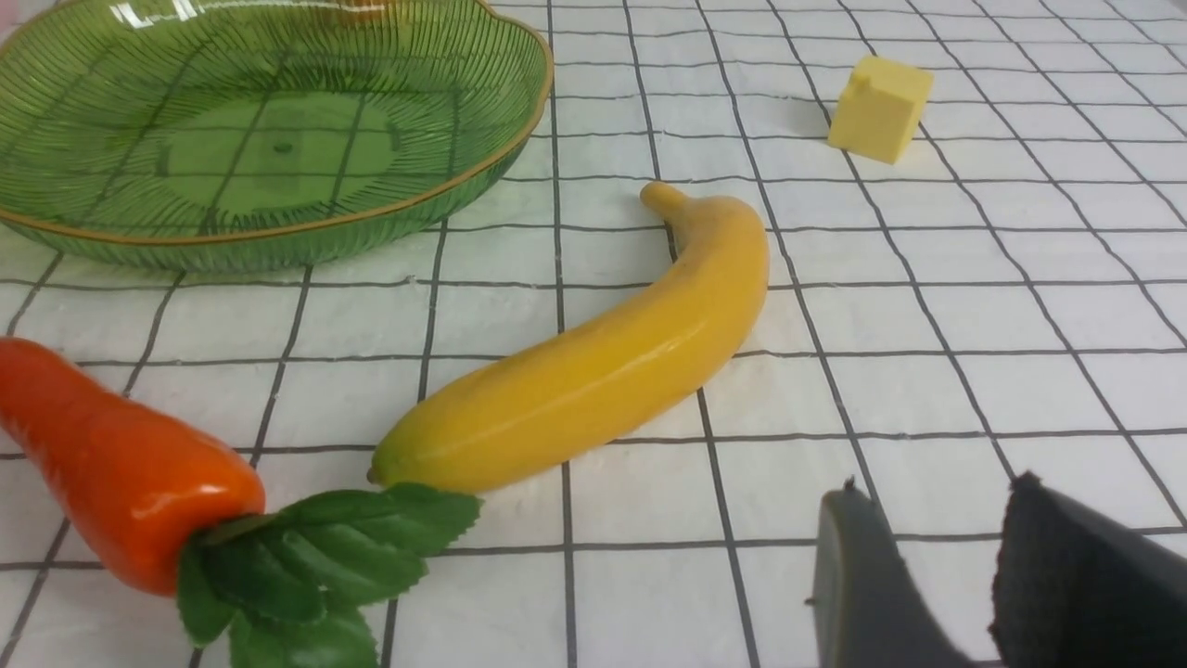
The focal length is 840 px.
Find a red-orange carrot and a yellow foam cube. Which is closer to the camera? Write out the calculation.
Red-orange carrot: pixel (150, 481), depth ≈ 21.1 cm
Yellow foam cube: pixel (887, 89), depth ≈ 39.4 cm
Depths: 21.1 < 39.4
Closer to the camera: red-orange carrot
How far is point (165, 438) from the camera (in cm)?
22.4
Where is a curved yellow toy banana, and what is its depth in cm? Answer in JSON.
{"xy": [567, 395], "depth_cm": 24.8}
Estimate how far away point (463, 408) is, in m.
0.241
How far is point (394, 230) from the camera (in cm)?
33.6
